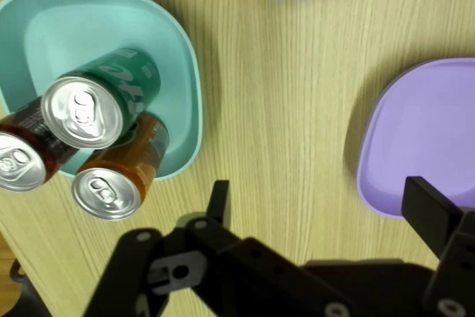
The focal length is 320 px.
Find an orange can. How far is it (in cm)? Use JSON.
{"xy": [115, 175], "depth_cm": 24.9}
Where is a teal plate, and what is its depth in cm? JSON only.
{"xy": [47, 35], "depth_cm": 29.6}
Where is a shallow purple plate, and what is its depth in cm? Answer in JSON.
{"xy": [450, 134], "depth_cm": 34.8}
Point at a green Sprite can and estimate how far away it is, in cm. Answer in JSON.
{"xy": [94, 101], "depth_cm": 22.0}
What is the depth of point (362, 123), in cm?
34.3
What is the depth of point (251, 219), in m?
0.41
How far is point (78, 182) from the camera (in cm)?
25.1
